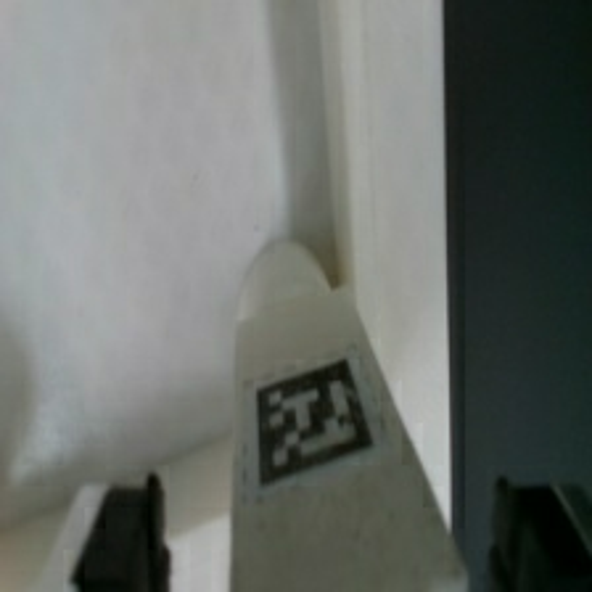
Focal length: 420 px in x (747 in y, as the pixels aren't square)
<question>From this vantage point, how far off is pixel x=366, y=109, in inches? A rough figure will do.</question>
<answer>4 inches</answer>
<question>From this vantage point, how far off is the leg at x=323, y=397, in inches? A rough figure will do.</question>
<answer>3 inches</answer>
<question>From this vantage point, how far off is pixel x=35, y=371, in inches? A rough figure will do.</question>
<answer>5 inches</answer>
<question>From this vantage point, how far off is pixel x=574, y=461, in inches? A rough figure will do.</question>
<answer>7 inches</answer>
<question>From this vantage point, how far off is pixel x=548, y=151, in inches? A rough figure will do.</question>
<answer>6 inches</answer>
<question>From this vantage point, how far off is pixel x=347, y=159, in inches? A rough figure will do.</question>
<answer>4 inches</answer>
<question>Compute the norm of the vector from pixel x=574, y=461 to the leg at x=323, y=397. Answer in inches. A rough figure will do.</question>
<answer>6 inches</answer>
